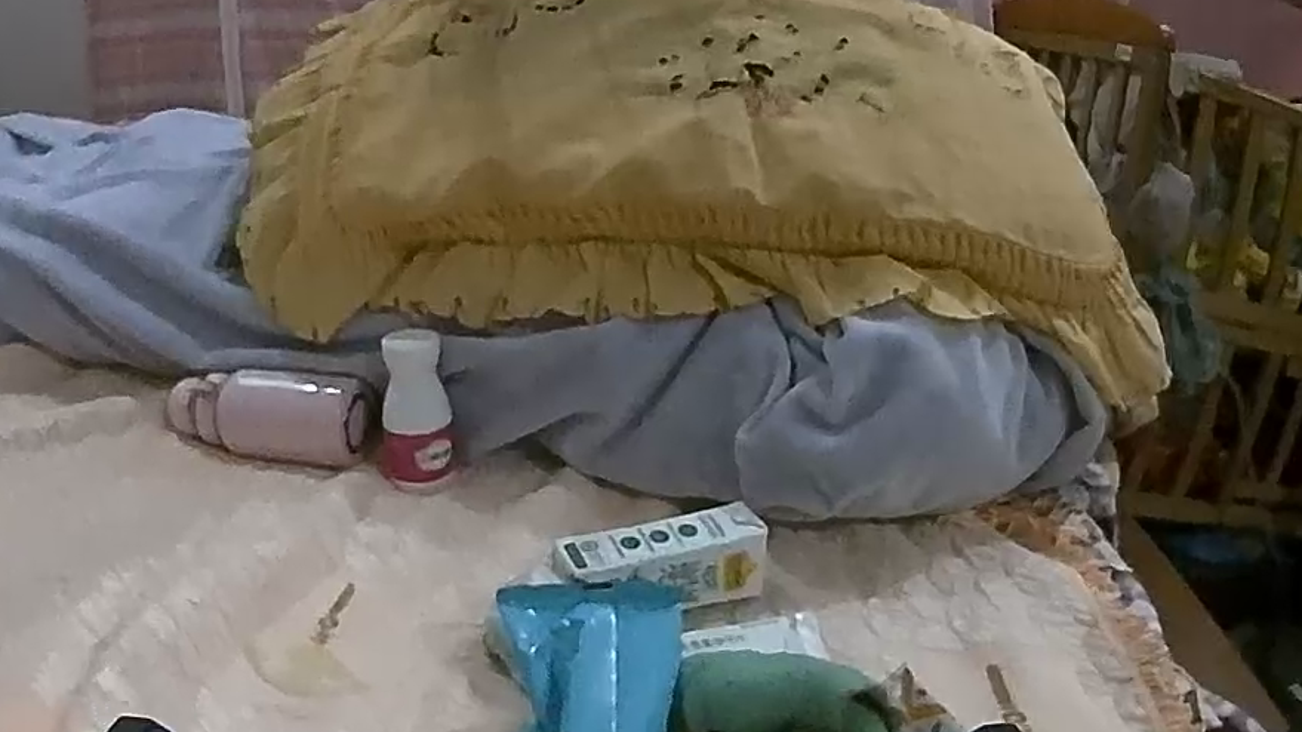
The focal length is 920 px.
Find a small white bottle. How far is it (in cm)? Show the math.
Pixel: (418, 412)
Opposite edges: (416, 331), (416, 489)
Size in the image = 489 - 331 = 158 px
Real size ≈ 11.0 cm
Depth = focal length × real size / size in the image = 920 × 11.0 / 158 = 64.1 cm
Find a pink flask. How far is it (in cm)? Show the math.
Pixel: (282, 412)
Opposite edges: (263, 462), (272, 370)
Size in the image = √((272 - 263)² + (462 - 370)²) = 92 px
Real size ≈ 6.7 cm
Depth = focal length × real size / size in the image = 920 × 6.7 / 92 = 67.0 cm
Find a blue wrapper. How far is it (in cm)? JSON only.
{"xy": [594, 673], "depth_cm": 41.0}
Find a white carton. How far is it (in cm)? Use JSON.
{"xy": [662, 544], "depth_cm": 50.0}
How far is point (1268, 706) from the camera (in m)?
0.427
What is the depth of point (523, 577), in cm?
53.9
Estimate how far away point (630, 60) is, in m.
0.605
